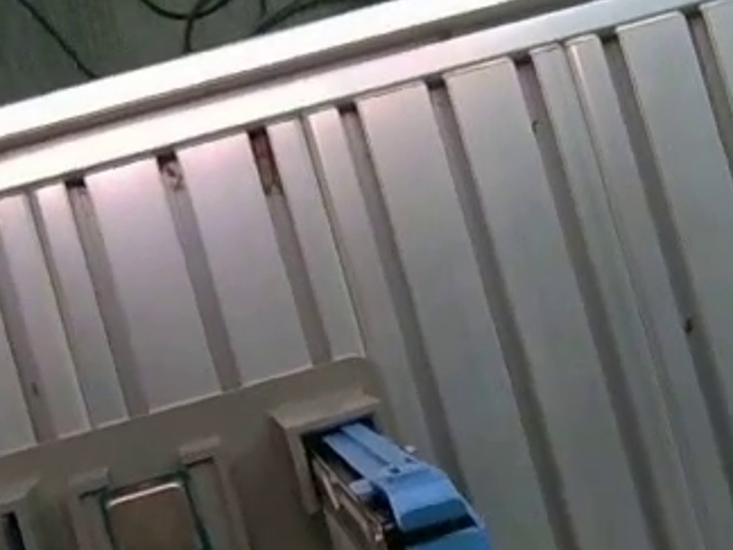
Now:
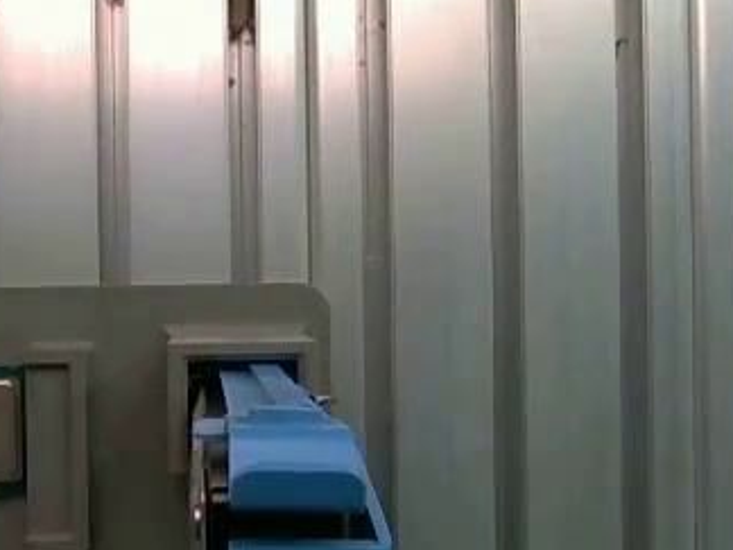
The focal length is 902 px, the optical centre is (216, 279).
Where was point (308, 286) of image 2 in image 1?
[363, 356]
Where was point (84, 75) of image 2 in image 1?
[172, 245]
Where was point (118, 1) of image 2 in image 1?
[179, 187]
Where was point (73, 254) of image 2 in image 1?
[197, 373]
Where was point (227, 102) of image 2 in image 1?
[275, 238]
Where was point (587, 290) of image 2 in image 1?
[558, 301]
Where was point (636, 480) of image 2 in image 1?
[628, 424]
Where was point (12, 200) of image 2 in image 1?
[144, 347]
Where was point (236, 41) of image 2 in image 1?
[269, 194]
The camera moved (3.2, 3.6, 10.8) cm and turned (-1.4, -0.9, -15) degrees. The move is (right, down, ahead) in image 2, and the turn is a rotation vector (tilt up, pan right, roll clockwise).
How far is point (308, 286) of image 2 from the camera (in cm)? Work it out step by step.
In image 1: (363, 356)
Lens distortion: small
Corrected for the turn = (363, 356) rotated by (1.4, 0.9, 15) degrees = (355, 371)
Parallax in y = 371 - 286 = 85 px
Pixels from centre = 371 - 279 = 92 px
Depth = (focal length · move down - pixels from centre · move ahead) / parallax = (902 · 3.6 - 92 · 10.8) / 85 = (3247.2 - 993.6) / 85 = 2253.6 / 85 = 26.5 cm
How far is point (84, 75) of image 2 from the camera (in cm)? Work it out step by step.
In image 1: (172, 245)
Lens distortion: small
Corrected for the turn = (172, 245) rotated by (1.4, 0.9, 15) degrees = (199, 215)
Parallax in y = 215 - 75 = 140 px
Pixels from centre = 215 - 279 = -64 px
Depth = (focal length · move down - pixels from centre · move ahead) / parallax = (902 · 3.6 - (-64) · 10.8) / 140 = (3247.2 - (-691.2)) / 140 = 3938.4 / 140 = 28.1 cm
